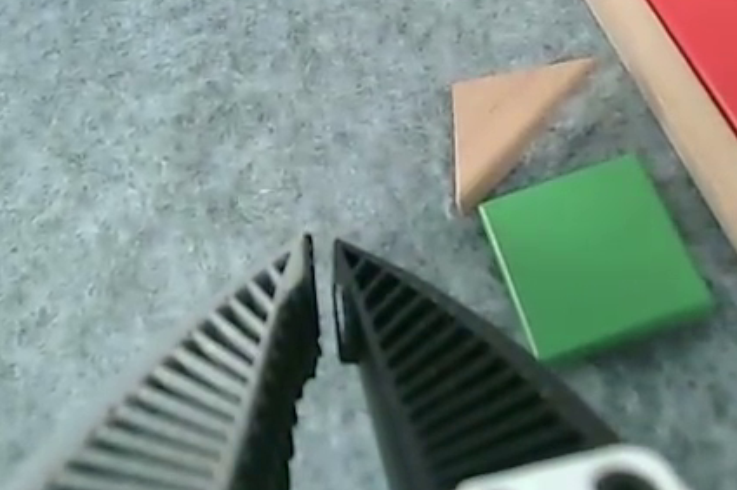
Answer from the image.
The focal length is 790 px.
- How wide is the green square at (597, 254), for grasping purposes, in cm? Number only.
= 3.5
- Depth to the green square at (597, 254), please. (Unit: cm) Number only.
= 15.8
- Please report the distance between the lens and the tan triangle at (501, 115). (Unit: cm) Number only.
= 18.2
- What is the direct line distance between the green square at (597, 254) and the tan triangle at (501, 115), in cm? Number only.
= 4.1
